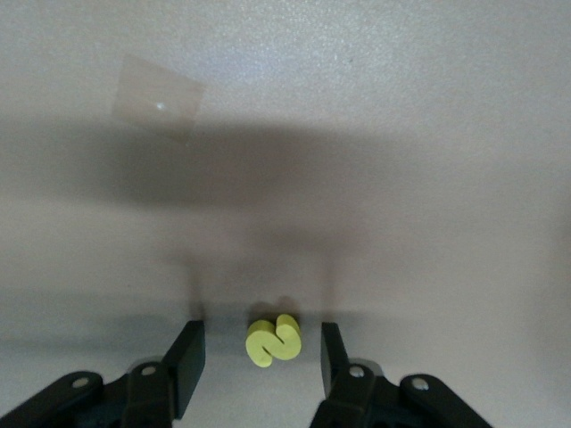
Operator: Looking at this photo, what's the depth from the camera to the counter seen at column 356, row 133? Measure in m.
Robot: 0.134 metres from the camera.
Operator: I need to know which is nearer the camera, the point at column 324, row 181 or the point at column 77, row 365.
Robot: The point at column 324, row 181 is closer to the camera.
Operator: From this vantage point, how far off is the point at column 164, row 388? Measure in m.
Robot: The point at column 164, row 388 sits about 0.106 metres away.
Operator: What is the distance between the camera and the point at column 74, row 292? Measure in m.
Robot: Roughly 0.151 metres.
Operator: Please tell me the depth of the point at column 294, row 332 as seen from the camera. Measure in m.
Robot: It's 0.152 metres away.
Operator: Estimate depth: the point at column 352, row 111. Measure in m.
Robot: 0.132 metres or so.
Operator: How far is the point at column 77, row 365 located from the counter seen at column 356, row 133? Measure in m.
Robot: About 0.166 metres, straight-line.
